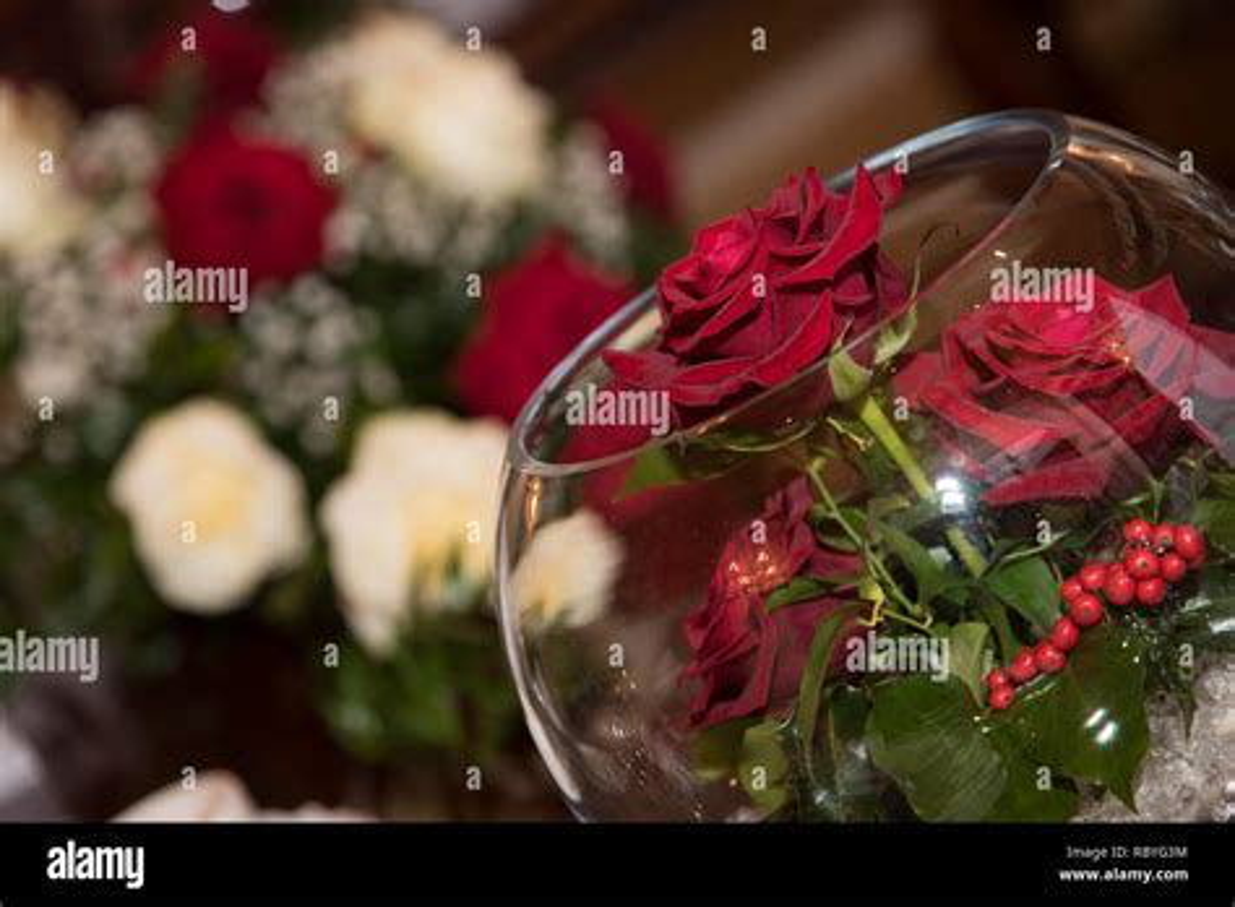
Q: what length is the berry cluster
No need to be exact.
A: It measures roughly 0.07 m.
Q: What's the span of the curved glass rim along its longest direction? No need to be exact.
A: It comes to about 0.18 m.
